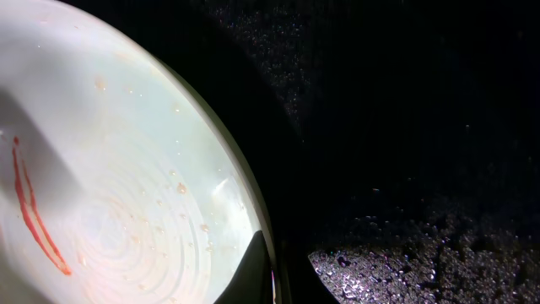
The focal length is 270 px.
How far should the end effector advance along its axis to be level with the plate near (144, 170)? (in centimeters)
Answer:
2.6
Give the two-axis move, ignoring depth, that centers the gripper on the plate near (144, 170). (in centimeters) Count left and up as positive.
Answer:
5.0, 1.8
